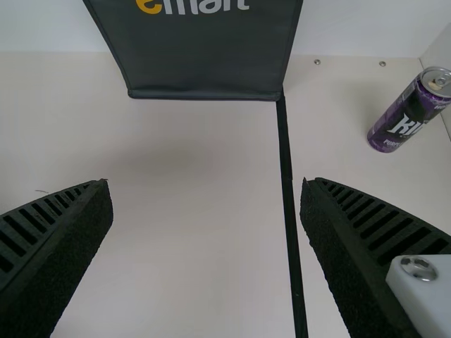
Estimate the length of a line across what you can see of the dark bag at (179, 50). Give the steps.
Actual size: about 28.7 cm
Endpoints: (110, 50), (290, 50)
Size in pixels = 290 - 110 = 180 px
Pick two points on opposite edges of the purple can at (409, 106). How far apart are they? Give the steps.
Actual size: about 5.5 cm
Endpoints: (399, 96), (426, 123)
Size in pixels = sqrt((426 - 399)^2 + (123 - 96)^2) = 38 px
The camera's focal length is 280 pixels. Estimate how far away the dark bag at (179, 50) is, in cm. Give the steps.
Distance from the camera = focal length * actual size / size in pixels = 280 * 28.7 / 180 = 44.6 cm
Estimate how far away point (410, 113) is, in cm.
39.9
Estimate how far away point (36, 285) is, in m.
0.067
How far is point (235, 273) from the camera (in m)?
0.405
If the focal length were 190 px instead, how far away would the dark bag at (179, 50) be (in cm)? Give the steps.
Distance from the camera = focal length * actual size / size in pixels = 190 * 28.7 / 180 = 30.3 cm
